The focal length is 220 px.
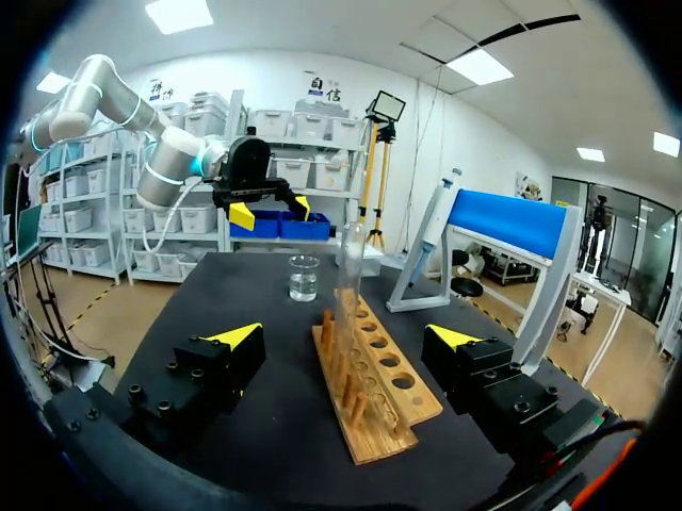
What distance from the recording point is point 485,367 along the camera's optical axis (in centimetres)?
6.5

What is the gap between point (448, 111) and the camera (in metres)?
2.48

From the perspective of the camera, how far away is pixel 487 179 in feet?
9.71

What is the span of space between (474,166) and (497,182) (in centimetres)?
64.3

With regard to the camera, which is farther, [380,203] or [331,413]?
[380,203]

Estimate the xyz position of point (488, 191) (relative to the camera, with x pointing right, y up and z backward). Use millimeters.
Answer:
(2311, 924, -3023)

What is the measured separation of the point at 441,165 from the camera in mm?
2671

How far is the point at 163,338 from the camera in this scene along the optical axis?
25.8cm

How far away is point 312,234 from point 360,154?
0.93m

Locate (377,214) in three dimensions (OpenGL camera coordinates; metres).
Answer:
(0.306, 0.321, -2.111)

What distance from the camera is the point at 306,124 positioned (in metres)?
1.66

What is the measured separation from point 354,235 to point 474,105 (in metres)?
3.75

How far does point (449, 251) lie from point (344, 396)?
369mm

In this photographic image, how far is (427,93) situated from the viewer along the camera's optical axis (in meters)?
2.34

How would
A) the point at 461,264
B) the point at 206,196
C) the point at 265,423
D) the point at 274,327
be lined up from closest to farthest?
the point at 265,423 < the point at 274,327 < the point at 461,264 < the point at 206,196

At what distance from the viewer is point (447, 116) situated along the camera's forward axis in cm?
250.4

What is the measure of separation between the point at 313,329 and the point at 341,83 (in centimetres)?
262.9

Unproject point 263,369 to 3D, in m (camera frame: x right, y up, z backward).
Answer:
(-0.112, -0.167, -0.261)

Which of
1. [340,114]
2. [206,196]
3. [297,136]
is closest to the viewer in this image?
[297,136]

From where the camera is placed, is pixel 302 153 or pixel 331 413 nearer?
pixel 331 413

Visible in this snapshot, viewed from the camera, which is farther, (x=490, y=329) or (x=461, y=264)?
(x=461, y=264)

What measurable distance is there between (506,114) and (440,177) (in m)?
1.74

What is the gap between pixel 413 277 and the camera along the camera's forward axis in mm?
397
